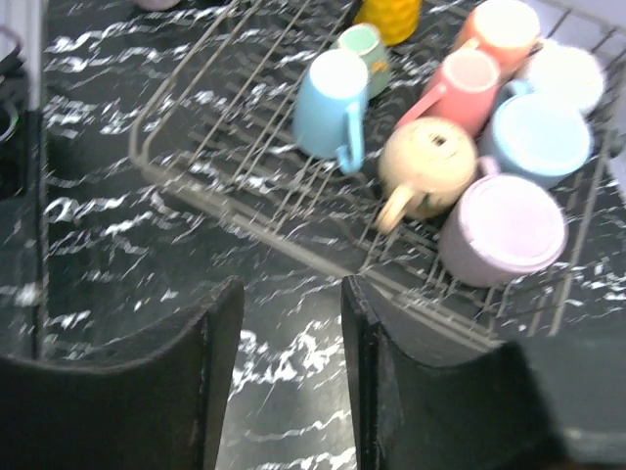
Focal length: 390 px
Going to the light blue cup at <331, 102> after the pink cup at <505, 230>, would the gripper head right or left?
left
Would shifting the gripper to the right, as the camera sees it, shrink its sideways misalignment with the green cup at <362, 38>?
yes
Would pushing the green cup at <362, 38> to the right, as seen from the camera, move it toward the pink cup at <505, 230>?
yes
